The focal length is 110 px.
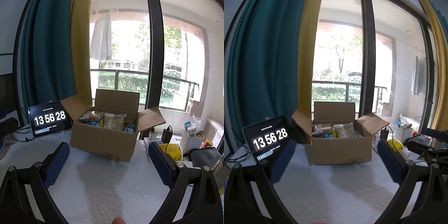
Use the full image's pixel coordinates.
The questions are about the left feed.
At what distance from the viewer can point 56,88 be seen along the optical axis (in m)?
0.553

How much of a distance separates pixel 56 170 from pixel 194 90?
246.7cm

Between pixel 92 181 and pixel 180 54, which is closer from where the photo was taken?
pixel 92 181

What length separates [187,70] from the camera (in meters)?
1.666

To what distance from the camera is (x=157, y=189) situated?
0.882 ft

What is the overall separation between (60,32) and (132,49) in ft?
5.398

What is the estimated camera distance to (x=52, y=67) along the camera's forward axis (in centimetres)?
49.5

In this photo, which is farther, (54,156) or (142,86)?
(142,86)

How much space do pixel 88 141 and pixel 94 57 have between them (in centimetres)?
124.7

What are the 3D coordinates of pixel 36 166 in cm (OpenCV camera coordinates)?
(-6.0, 4.4, 6.1)

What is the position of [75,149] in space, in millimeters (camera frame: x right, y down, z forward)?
(-169, 175, 453)

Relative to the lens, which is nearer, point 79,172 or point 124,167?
point 79,172

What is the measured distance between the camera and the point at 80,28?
0.393 meters

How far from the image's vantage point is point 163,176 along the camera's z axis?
0.072m

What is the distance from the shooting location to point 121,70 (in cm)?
189.3

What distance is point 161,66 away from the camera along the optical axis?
479 millimetres

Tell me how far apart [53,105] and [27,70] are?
12.10 inches
